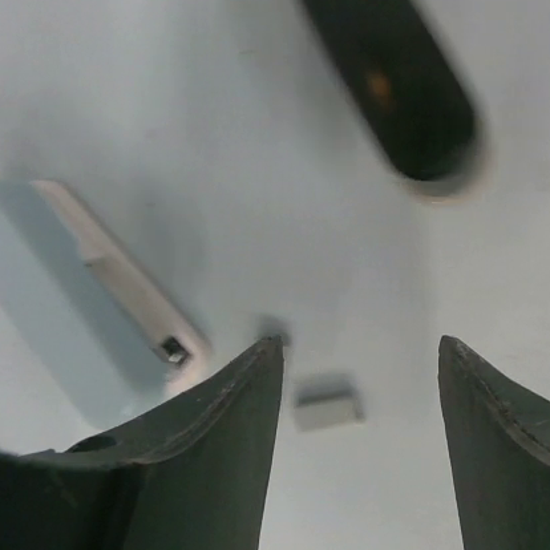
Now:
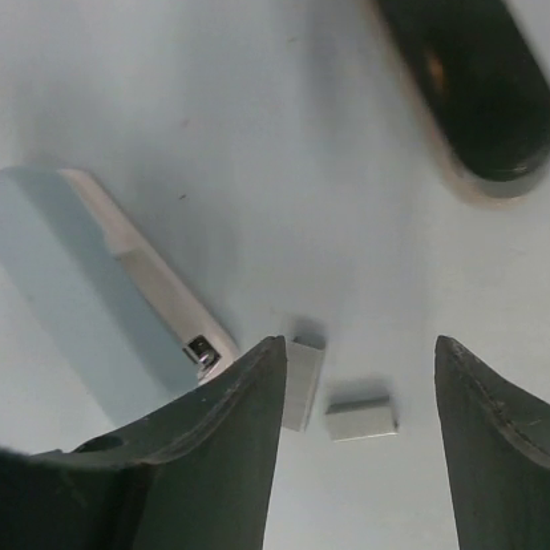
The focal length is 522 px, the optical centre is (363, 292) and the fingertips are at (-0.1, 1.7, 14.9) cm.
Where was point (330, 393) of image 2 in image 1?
[297, 388]
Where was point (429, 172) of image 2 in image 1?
[381, 173]
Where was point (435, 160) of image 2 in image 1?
[381, 162]
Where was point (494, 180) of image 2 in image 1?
[424, 180]
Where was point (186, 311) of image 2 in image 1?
[157, 313]
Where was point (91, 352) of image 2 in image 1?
[62, 354]
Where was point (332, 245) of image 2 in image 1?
[293, 245]
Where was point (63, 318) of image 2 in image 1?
[35, 321]
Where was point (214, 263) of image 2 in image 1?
[183, 267]
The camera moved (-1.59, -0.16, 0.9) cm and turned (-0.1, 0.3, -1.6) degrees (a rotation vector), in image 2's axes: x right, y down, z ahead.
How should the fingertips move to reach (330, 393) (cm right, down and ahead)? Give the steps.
Match in image 1: (297, 388)
Lens distortion: small
With the camera's turn undone = (297, 388) rotated by (0.1, -0.3, 1.6) degrees = (292, 385)
Parallax in x = 292 - 330 = -38 px
Pixels from centre = 292 - 363 = -71 px
Depth = (focal length * move right - pixels from centre * move ahead) / parallax = (522 * (-1.59) - (-71) * 0.9) / (-38) = (-829.98 - (-63.9)) / (-38) = -766.08 / (-38) = 20.2 cm
Right of the camera = (x - centre x) * depth / focal length = (330 - 363) * 20.2 / 522 = -1.3 cm
Down from the camera = (y - centre y) * depth / focal length = (393 - 292) * 20.2 / 522 = 3.9 cm
Offset = (right, down, depth) - fingertips = (-1.3, 3.9, 20.2) - (-0.1, 1.7, 14.9) = (-1.2, 2.2, 5.3) cm
Would the fingertips close on that exact spot? no
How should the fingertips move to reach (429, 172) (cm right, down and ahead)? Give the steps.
Match in image 1: (381, 173)
Lens distortion: small
With the camera's turn undone = (381, 173) rotated by (0.1, -0.3, 1.6) degrees = (382, 173)
Parallax in x = 382 - 429 = -47 px
Pixels from centre = 382 - 363 = 19 px
Depth = (focal length * move right - pixels from centre * move ahead) / parallax = (522 * (-1.59) - 19 * 0.9) / (-47) = (-829.98 - 17.1) / (-47) = -847.08 / (-47) = 18.0 cm
Right of the camera = (x - centre x) * depth / focal length = (429 - 363) * 18.0 / 522 = 2.3 cm
Down from the camera = (y - centre y) * depth / focal length = (172 - 292) * 18.0 / 522 = -4.1 cm
Offset = (right, down, depth) - fingertips = (2.3, -4.1, 18.0) - (-0.1, 1.7, 14.9) = (2.4, -5.8, 3.1) cm
Would the fingertips close on that exact spot? no
